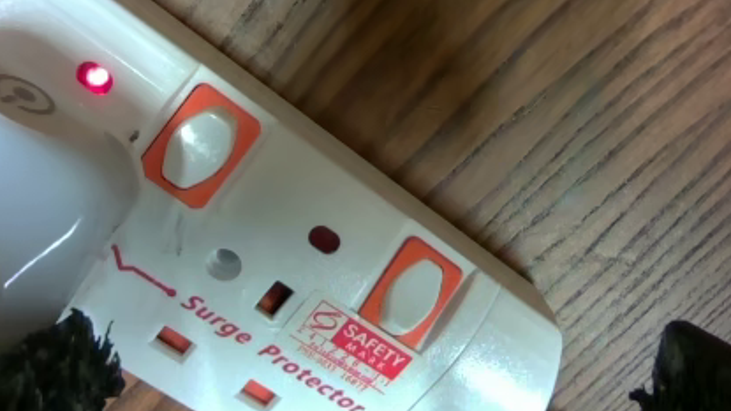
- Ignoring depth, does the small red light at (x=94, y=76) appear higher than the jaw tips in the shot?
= yes
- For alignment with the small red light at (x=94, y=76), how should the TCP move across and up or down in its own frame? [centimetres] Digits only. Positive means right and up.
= (-5.6, 3.6)
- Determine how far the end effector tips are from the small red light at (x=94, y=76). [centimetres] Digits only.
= 7.4
